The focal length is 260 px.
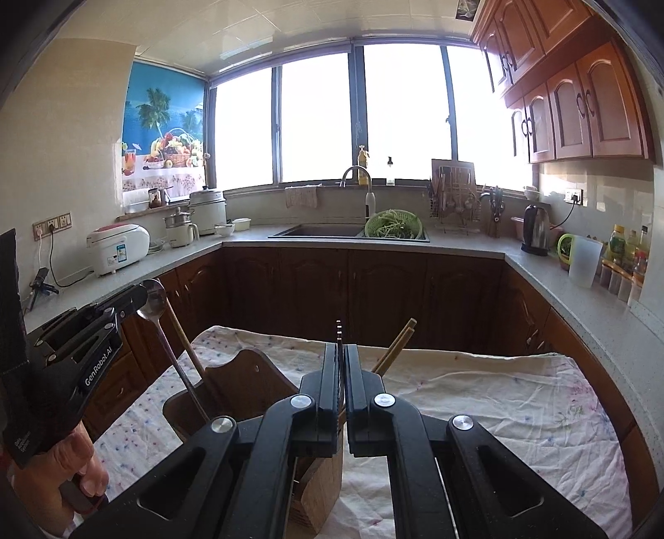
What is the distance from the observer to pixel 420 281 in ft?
3.609

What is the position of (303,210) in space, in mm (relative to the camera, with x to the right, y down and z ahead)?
(-235, -510, 1690)

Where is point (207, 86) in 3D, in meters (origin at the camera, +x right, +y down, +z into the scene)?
(-1.189, -1.806, 1.576)

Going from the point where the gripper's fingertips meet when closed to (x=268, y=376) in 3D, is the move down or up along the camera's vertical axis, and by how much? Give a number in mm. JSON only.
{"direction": "down", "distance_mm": 32}

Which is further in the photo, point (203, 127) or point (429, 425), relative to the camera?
point (203, 127)

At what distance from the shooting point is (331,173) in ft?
5.764

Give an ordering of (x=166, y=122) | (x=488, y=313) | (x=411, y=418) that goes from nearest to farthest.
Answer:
(x=411, y=418) < (x=488, y=313) < (x=166, y=122)

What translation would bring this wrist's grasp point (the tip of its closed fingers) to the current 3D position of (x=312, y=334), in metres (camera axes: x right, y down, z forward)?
(-0.138, 0.234, 1.238)

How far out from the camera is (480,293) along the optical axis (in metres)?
1.030

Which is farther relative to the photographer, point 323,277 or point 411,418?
point 323,277

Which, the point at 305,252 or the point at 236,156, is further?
the point at 236,156

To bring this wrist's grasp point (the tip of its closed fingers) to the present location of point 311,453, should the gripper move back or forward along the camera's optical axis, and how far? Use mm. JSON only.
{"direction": "back", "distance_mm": 62}

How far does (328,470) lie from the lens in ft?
0.486

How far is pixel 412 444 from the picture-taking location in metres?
0.058

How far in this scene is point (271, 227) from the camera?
1.616 meters

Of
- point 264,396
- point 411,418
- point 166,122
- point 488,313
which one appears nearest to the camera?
point 411,418

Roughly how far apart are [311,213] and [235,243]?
23.73 inches

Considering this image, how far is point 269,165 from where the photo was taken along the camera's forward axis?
1.843 m

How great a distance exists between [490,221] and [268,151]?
168.4 cm

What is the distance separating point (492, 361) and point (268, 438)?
1.436ft

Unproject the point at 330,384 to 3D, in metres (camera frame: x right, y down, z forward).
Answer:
(-0.002, 0.038, 0.091)

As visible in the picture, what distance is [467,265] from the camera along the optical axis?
1010 mm

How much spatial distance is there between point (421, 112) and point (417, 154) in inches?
13.01

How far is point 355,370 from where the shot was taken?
100 millimetres

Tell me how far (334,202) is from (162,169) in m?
1.329

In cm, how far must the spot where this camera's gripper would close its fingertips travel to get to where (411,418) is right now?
6.5

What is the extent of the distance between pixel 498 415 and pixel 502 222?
1.369 m
